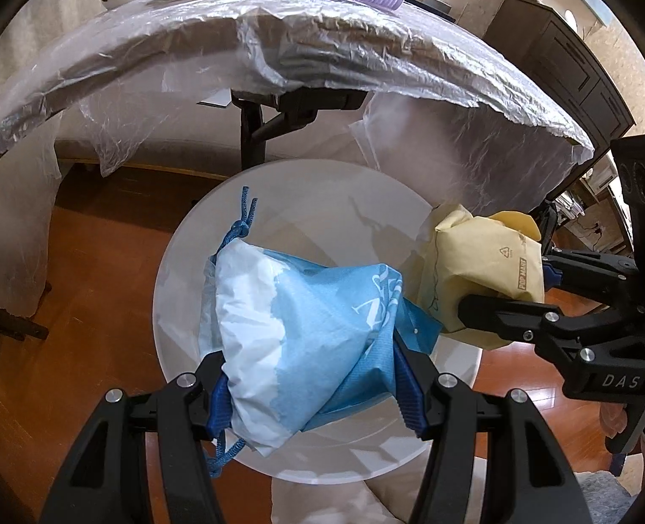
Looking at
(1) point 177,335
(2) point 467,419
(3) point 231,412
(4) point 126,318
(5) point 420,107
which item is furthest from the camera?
(4) point 126,318

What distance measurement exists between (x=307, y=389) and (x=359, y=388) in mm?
23

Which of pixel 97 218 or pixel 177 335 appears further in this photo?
pixel 97 218

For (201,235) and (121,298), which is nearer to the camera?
(201,235)

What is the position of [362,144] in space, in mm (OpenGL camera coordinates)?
(103, 302, -620)

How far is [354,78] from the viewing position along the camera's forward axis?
89mm

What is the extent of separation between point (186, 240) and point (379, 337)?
0.19m

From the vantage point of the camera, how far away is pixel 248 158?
0.59 meters

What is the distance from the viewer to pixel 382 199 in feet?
0.81

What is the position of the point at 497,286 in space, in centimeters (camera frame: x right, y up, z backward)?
(8.6, -1.2, -10.7)

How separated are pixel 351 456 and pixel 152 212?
3.791 feet

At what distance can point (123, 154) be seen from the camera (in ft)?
1.64

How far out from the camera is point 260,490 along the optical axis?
2.029 feet

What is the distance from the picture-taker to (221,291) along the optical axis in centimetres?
10.9

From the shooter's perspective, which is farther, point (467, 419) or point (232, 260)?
point (232, 260)

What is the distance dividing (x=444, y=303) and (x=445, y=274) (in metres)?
0.02

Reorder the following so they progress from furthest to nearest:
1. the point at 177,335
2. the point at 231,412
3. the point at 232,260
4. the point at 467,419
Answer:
the point at 177,335
the point at 232,260
the point at 231,412
the point at 467,419

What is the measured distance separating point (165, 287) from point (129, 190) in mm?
1189

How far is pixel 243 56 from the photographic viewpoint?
68 millimetres

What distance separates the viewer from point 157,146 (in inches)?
25.79

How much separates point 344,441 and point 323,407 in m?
0.13

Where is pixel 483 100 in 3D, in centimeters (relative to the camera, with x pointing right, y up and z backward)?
(9.8, 9.8, -11.2)

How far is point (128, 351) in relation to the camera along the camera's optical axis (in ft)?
2.35
